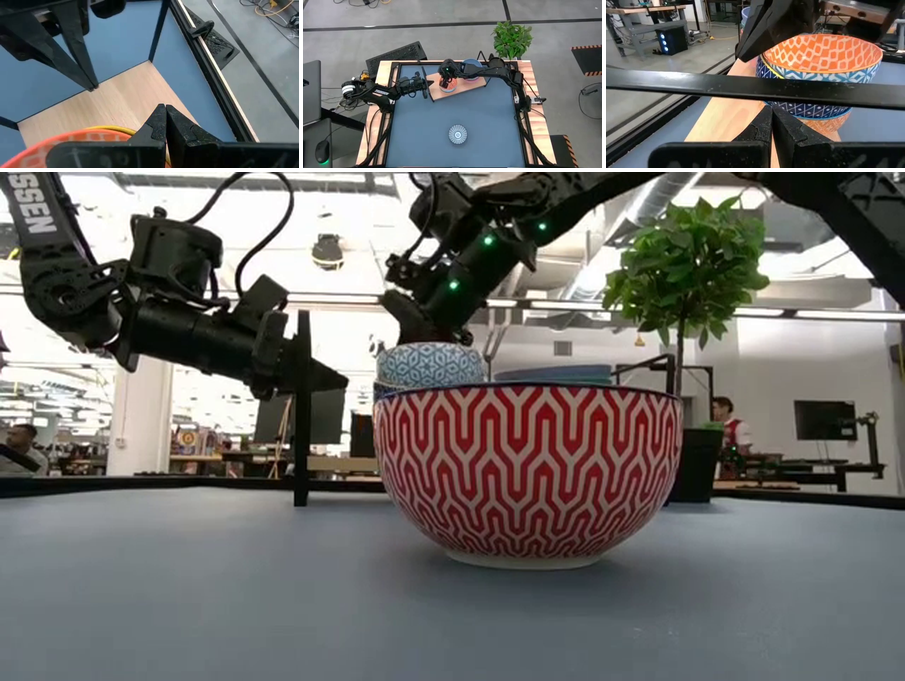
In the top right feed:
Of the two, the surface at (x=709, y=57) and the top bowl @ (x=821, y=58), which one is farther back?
Looking at the surface at (x=709, y=57) and the top bowl @ (x=821, y=58), the one further back is the surface at (x=709, y=57).

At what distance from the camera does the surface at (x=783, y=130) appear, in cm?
The estimated depth of the surface at (x=783, y=130) from the camera is 7.2 cm.

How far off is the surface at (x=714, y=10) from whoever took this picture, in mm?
Measured from the camera, the surface at (x=714, y=10) is 4021 mm away.

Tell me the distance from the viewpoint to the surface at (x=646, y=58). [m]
The surface at (x=646, y=58) sits 2.441 m from the camera.

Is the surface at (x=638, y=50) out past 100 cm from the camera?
yes

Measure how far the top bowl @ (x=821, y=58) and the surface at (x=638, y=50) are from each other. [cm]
The distance of the top bowl @ (x=821, y=58) from the surface at (x=638, y=50) is about 291.4 cm.

